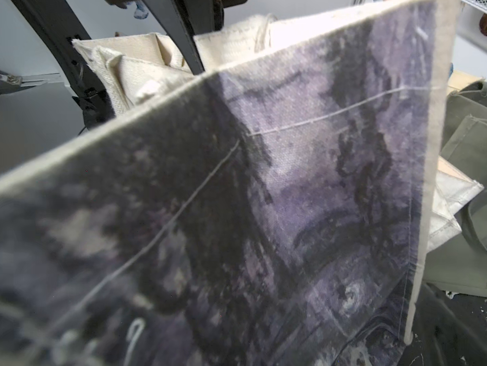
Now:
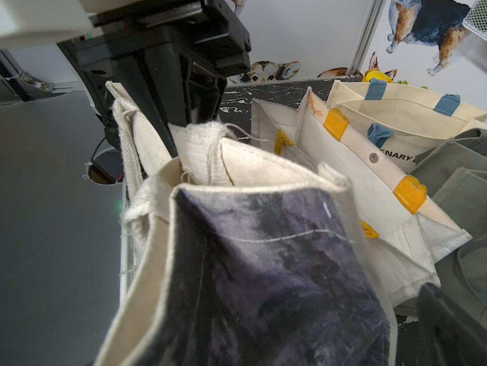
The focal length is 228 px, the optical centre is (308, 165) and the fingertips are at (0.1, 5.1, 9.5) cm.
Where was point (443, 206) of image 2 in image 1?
[451, 161]
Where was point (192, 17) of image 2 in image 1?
out of view
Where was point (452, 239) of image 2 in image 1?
[463, 192]
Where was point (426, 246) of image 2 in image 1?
[441, 197]
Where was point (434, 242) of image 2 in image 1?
[445, 197]
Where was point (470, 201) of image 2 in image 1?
[479, 153]
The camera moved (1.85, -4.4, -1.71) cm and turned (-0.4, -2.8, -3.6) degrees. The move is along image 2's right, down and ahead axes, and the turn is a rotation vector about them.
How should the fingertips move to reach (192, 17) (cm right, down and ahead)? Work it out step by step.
Match in image 1: out of view, so can't triangulate
Depth by eye ≈ 13.5 cm
Right of the camera ≈ -6.9 cm
Down from the camera ≈ -8.2 cm
Offset = (right, down, depth) − fingertips = (-6.9, -8.2, 13.5) − (0.1, 5.1, 9.5) = (-7.0, -13.3, 4.0) cm
Is that point where the fingertips would close? no
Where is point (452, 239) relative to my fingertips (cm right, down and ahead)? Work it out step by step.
Match in image 1: (463, 192)
Lens distortion: small, but non-square pixels can throw off triangulation
Depth by eye ≈ 27.5 cm
Right of the camera ≈ 17.5 cm
Down from the camera ≈ 8.4 cm
Offset = (right, down, depth) − fingertips = (17.5, 8.4, 27.5) − (0.1, 5.1, 9.5) = (17.4, 3.3, 18.0) cm
Is that point where the fingertips would close? no
